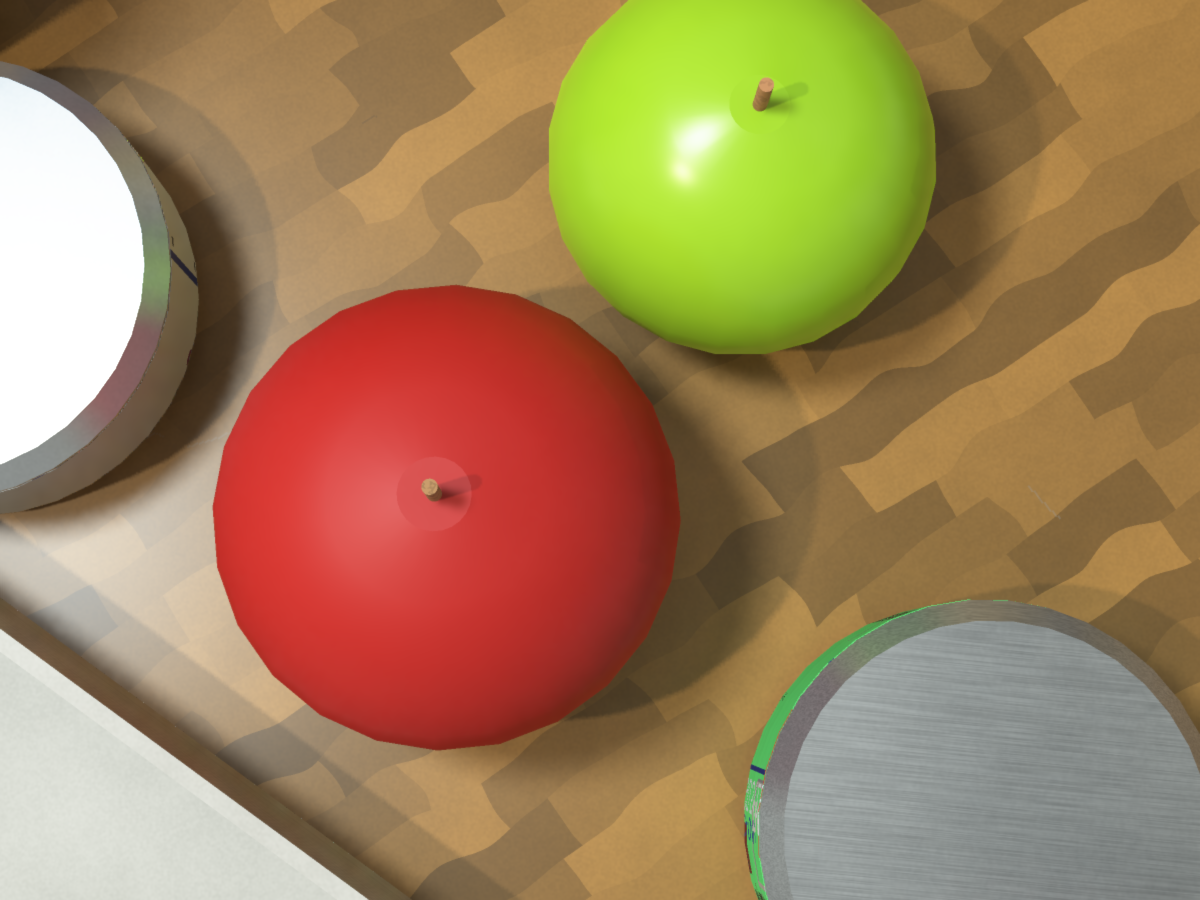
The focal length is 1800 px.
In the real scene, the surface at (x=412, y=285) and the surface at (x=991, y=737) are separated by 14.5 centimetres, point to point.
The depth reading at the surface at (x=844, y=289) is 32.0 centimetres.
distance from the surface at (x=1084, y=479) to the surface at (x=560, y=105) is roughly 13.2 centimetres
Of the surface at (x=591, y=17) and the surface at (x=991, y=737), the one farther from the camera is the surface at (x=591, y=17).
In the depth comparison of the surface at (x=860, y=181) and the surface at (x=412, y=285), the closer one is the surface at (x=860, y=181).
